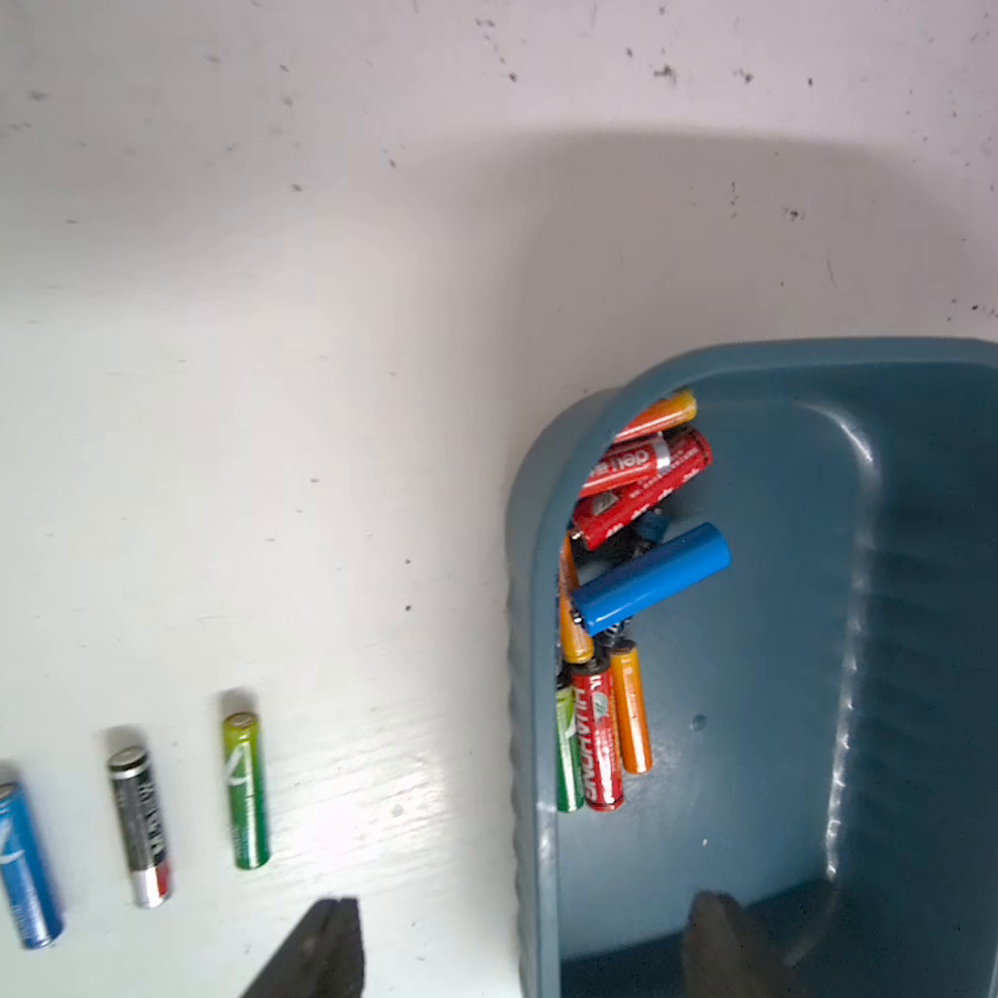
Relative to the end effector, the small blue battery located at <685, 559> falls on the right.
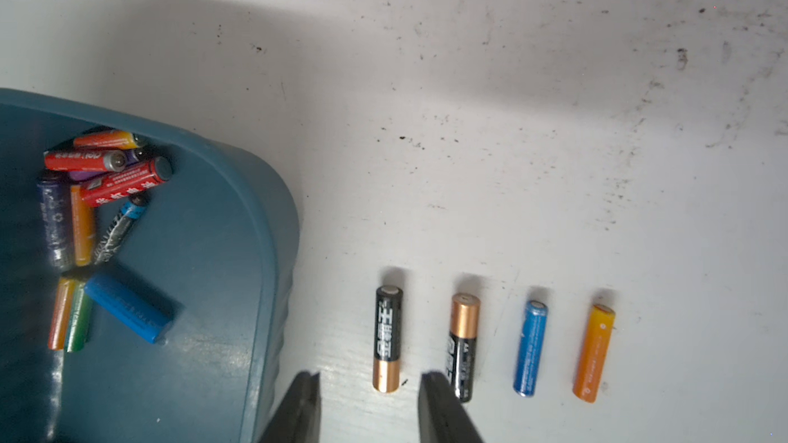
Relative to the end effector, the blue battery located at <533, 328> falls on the right.
